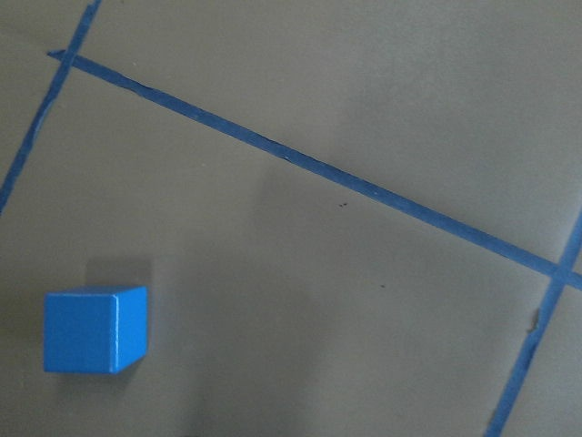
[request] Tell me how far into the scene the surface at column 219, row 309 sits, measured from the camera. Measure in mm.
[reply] 313 mm
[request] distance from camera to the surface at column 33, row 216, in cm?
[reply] 32.6 cm
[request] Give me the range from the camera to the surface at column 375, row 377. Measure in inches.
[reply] 12.0 in
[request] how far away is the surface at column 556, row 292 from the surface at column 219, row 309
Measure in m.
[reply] 0.243 m
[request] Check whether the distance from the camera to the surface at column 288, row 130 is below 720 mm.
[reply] yes
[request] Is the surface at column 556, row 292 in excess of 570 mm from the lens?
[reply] no
